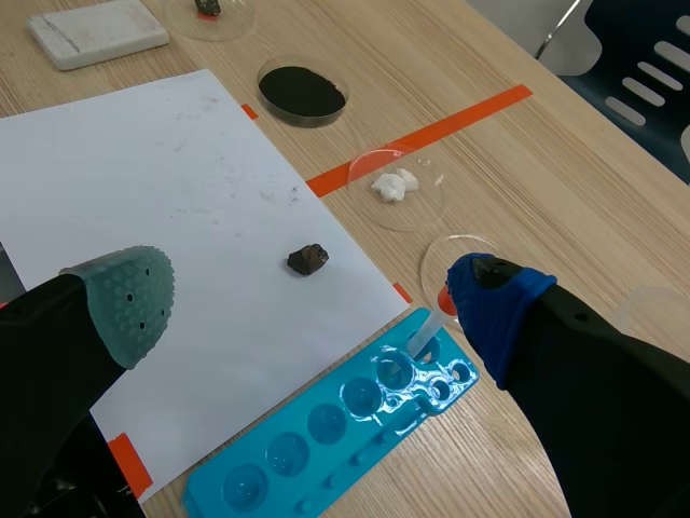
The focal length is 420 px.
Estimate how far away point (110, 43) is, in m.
0.373
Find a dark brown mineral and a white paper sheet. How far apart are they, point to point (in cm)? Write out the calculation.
Dark brown mineral: at (309, 258), depth ~ 30.3 cm
White paper sheet: at (162, 164), depth ~ 33.7 cm
Offset across the image ~ 14.4 cm
Depth offset = 33.7 - 30.3 = 3.4 cm
Total distance = sqrt(offset across the image**2 + depth offset**2) = sqrt(14.4**2 + 3.4**2) = 14.8 cm
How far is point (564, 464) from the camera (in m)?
0.083
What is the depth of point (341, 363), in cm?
29.1
